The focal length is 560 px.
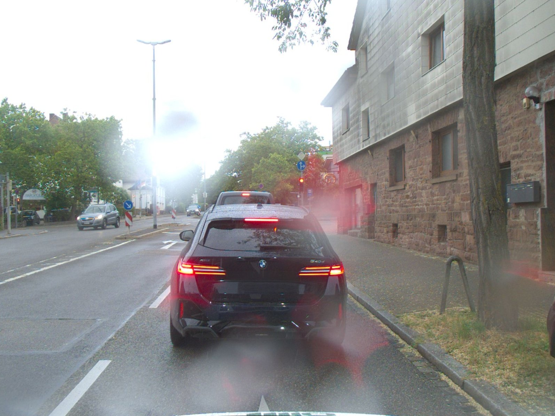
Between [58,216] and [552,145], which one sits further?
[58,216]

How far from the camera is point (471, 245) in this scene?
505 inches

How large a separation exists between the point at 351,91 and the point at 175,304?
19.7m

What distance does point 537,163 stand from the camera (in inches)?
406

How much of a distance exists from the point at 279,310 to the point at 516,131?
25.5ft

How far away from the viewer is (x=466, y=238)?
13.1 meters

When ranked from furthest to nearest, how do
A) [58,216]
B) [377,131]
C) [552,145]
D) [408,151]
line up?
[58,216], [377,131], [408,151], [552,145]

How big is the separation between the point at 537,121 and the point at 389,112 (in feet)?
26.9

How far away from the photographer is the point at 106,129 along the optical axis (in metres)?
58.0

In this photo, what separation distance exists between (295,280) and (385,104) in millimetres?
14495

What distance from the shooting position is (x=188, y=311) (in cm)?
529

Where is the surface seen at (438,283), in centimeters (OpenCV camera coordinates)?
(286, 128, 1002)

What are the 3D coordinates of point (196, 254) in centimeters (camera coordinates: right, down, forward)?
(-76, 42, 527)

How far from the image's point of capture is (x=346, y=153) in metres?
24.8

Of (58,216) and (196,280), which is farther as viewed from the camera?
(58,216)

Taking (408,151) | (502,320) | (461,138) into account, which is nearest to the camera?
(502,320)

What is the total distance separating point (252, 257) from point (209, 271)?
42 centimetres

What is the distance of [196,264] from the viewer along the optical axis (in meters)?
5.28

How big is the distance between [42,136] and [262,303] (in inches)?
2264

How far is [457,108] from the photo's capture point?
45.1ft

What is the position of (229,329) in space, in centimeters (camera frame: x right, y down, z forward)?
(-45, 107, 519)

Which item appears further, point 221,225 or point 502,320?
point 502,320

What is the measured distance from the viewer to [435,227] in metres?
15.0
